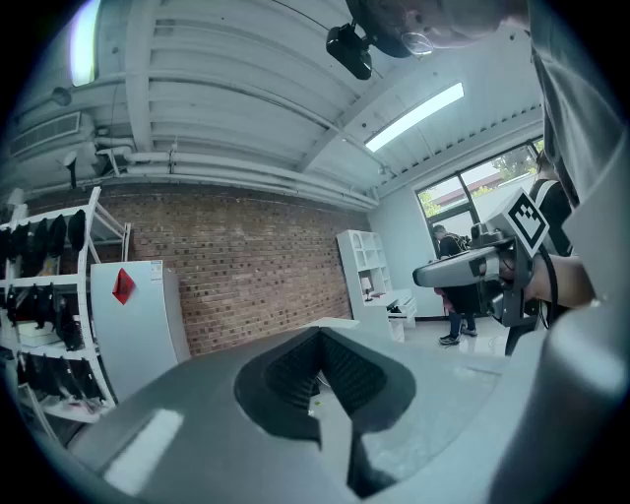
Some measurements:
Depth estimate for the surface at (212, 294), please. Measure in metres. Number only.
1.22
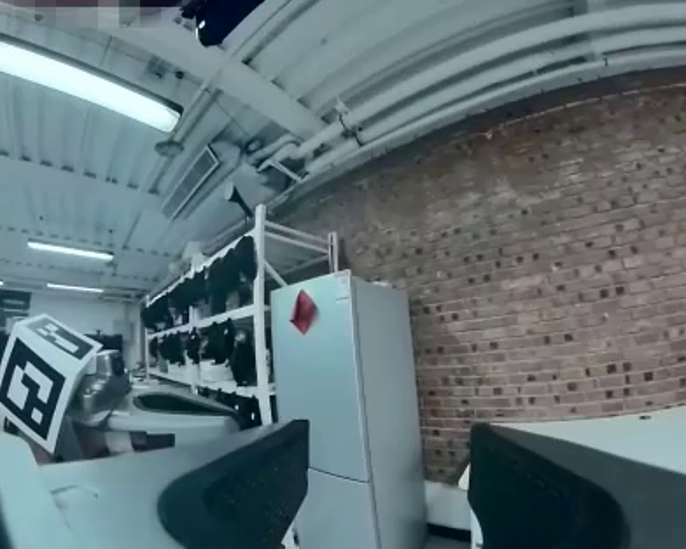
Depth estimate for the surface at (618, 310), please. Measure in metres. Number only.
0.79
